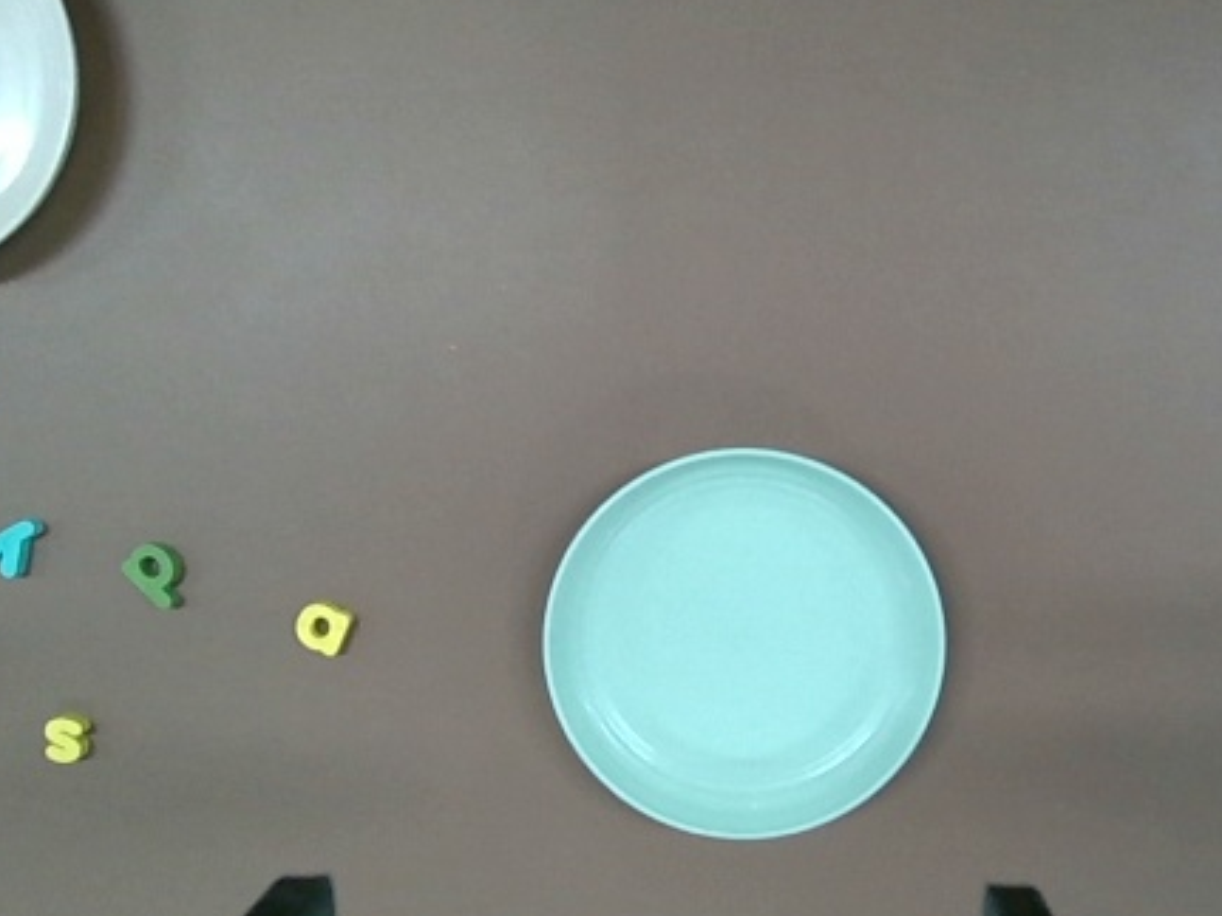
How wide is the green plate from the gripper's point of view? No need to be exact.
20 cm
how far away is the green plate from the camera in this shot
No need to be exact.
56 cm
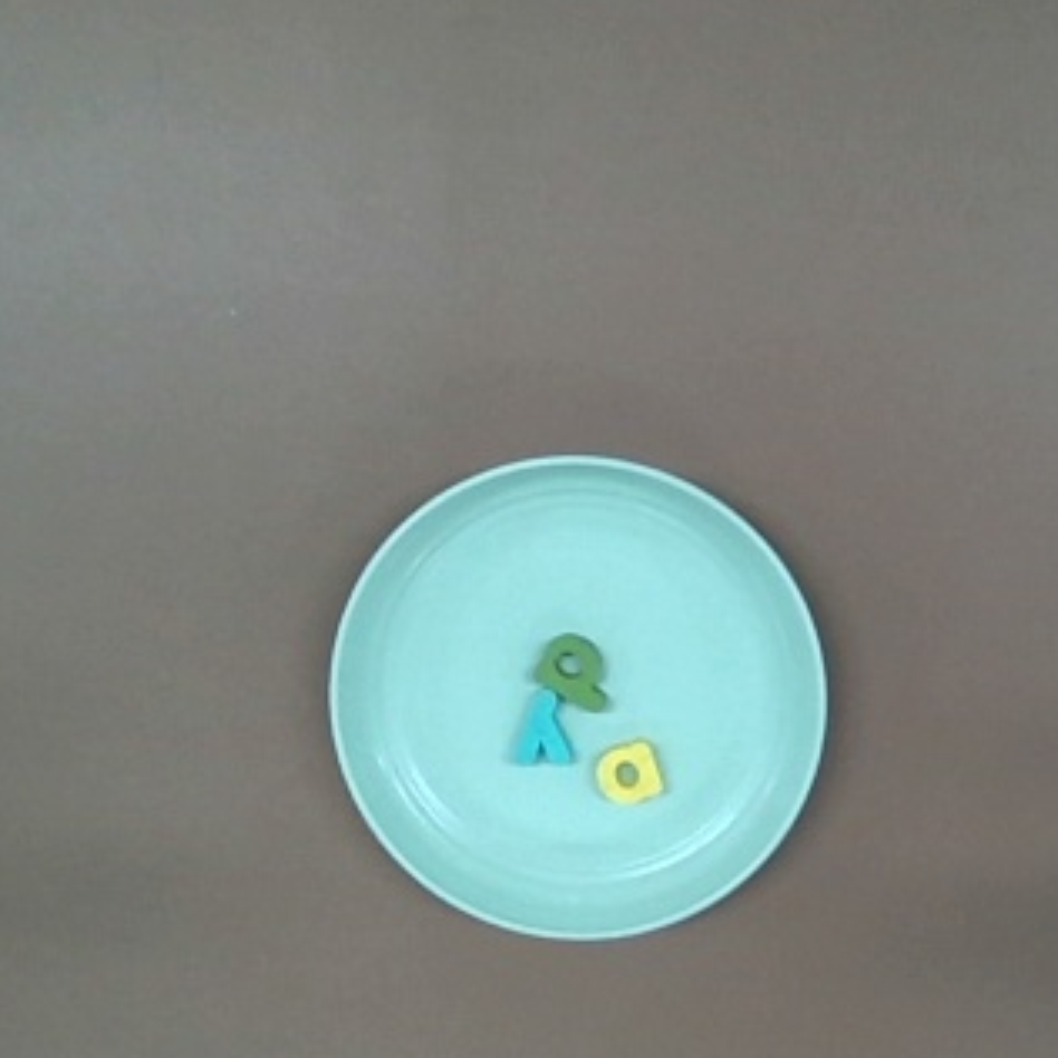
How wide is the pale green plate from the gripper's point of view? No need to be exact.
20 cm
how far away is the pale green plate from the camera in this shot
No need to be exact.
53 cm
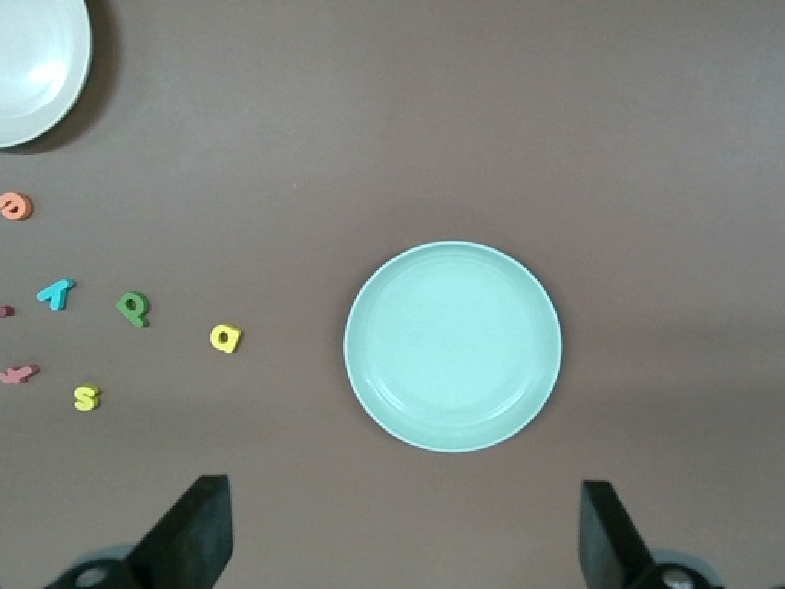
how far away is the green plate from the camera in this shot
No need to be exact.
56 cm
